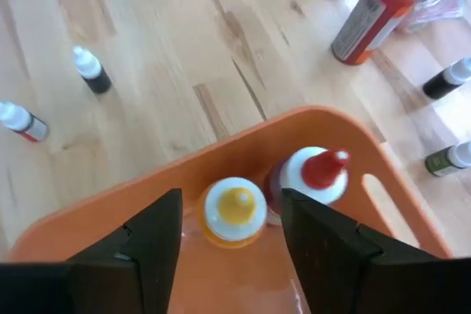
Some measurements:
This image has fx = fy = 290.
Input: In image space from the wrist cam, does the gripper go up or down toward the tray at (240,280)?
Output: In the wrist camera frame, the gripper points at the tray at (240,280) by going down.
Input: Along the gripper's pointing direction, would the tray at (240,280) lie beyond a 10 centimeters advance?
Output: No.
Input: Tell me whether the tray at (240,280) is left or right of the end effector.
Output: In this image, the tray at (240,280) sits on the gripper's right.
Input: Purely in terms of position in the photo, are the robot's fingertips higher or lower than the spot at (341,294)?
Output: In the photo, the robot's fingertips appear higher than the spot at (341,294).
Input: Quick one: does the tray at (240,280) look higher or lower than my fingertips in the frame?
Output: The tray at (240,280) is lower in the frame.
